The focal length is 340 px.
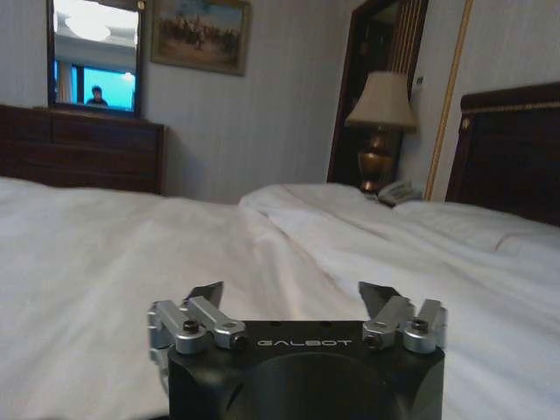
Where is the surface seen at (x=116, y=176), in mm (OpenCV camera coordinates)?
(-1193, -276, 2557)

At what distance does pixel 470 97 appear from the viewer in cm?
164.1

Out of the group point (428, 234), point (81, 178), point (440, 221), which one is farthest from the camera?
point (81, 178)

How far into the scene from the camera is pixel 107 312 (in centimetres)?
43.0

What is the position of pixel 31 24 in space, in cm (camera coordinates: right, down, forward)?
(-187.9, -145.7, 261.9)

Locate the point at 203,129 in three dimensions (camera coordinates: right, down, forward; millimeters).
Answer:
(-658, -752, 3099)

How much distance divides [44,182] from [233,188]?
1.509m

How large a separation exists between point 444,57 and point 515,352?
2005 mm

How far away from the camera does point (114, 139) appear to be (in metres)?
2.491

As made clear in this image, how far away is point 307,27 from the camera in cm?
311.2

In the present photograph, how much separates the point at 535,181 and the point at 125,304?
150.4cm

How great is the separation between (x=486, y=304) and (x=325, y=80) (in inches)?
124.80

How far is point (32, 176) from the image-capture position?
7.981 ft

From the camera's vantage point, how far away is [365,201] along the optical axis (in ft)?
3.909

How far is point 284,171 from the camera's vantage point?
335.6 cm

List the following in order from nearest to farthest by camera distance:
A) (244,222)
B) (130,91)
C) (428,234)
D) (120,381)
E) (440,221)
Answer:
(120,381) → (428,234) → (244,222) → (440,221) → (130,91)

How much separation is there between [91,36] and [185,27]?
747 mm

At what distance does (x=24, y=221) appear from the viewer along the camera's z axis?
0.726 metres

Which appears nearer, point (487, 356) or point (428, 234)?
point (487, 356)

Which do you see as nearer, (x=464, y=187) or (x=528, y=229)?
(x=528, y=229)

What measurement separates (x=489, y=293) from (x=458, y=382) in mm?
135

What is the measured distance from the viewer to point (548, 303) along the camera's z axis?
1.437ft

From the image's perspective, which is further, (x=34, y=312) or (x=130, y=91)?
(x=130, y=91)
